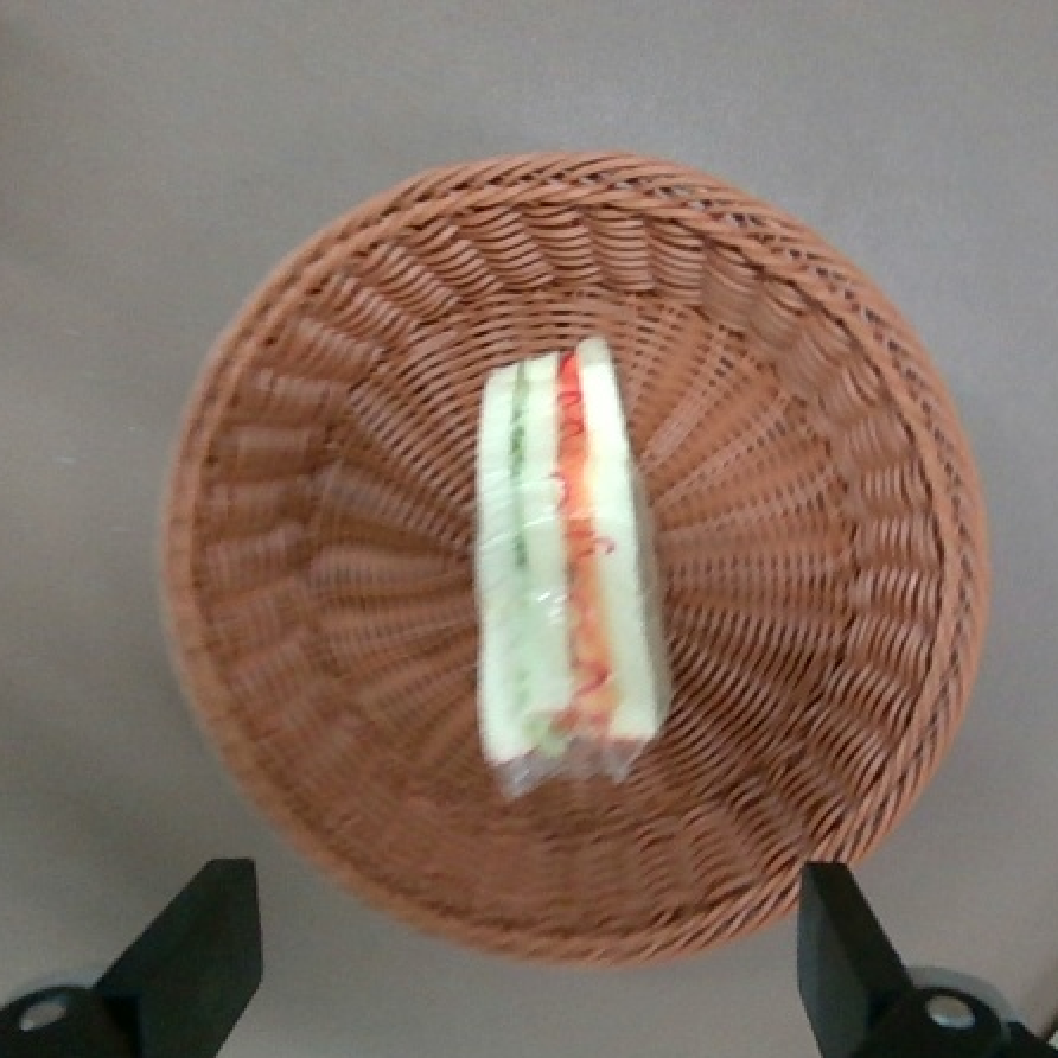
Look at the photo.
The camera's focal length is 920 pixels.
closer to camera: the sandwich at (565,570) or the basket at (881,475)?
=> sandwich
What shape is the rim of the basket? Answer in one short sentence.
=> The rim of the basket is round.
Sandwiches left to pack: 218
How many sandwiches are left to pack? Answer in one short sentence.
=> There are 218 sandwiches left to pack.
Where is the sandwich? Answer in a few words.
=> In the wicker basket
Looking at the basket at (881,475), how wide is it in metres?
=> 0.288
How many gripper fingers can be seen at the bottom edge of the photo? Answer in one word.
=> Two
